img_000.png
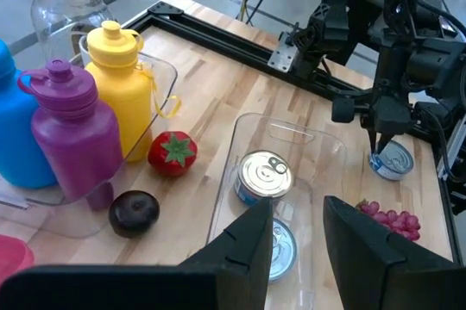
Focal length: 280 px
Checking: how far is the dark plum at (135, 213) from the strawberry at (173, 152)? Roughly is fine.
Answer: about 96 millimetres
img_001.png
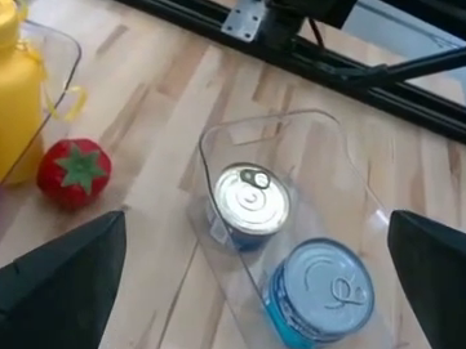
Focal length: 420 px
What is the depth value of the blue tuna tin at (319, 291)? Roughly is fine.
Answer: about 362 millimetres
